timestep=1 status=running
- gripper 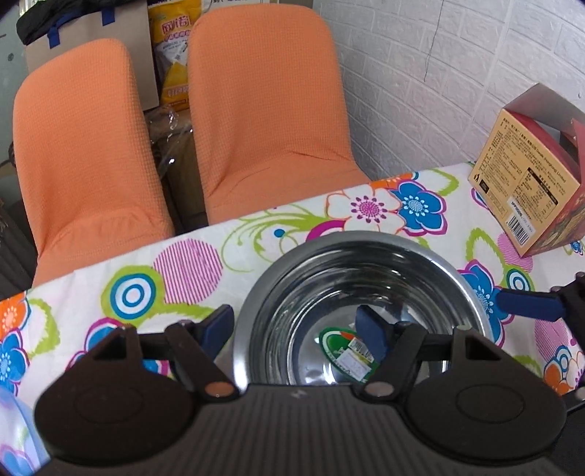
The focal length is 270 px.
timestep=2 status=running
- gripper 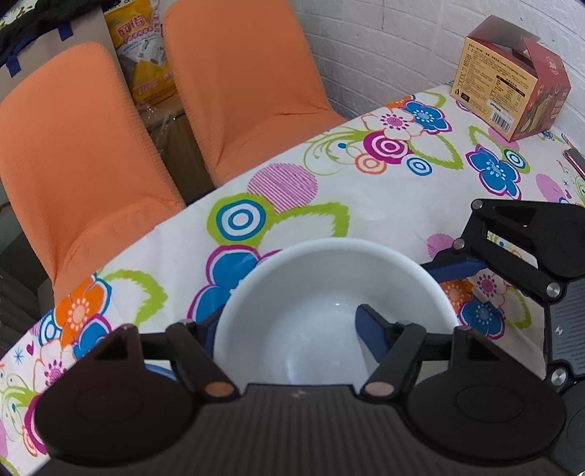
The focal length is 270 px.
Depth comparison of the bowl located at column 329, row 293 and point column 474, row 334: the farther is the bowl located at column 329, row 293.
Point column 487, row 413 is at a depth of 4.2 cm.
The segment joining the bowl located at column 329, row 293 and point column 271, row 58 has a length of 64.4 cm.
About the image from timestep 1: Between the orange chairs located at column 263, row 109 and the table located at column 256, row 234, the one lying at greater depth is the orange chairs.
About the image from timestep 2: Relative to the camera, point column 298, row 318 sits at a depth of 14.2 cm.
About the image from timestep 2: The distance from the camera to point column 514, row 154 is 26.6 cm.
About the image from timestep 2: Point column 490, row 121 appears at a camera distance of 29.1 cm.
